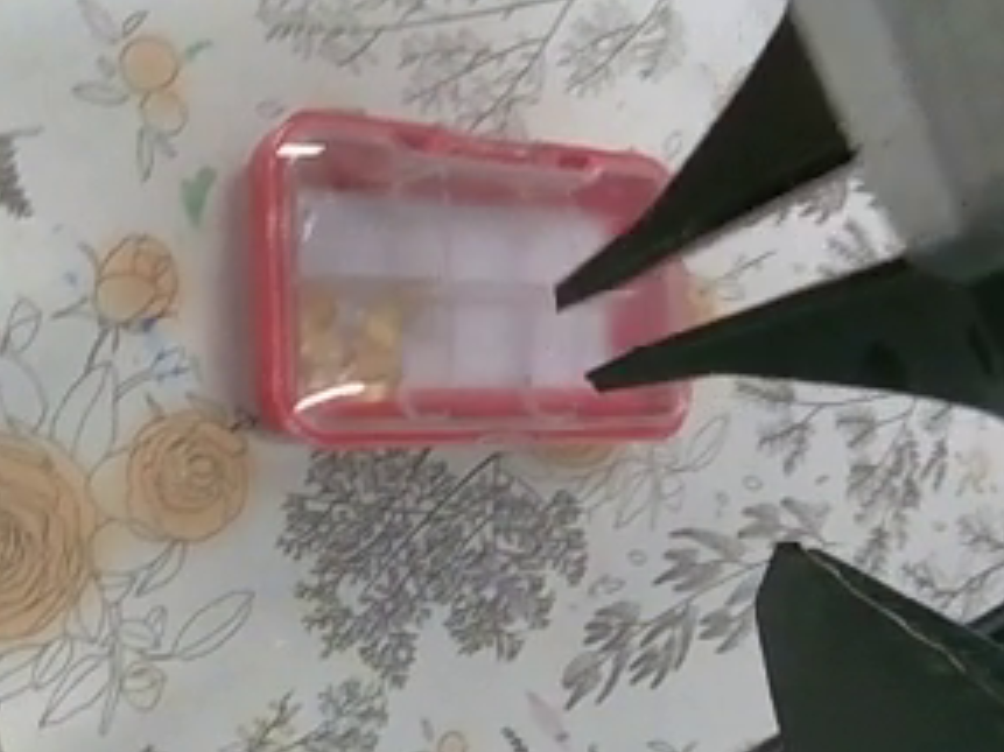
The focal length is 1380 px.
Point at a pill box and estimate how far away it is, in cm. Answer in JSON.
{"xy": [414, 246], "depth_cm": 30.2}
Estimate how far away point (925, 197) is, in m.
0.111
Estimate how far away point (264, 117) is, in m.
0.287
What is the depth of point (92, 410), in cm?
26.3
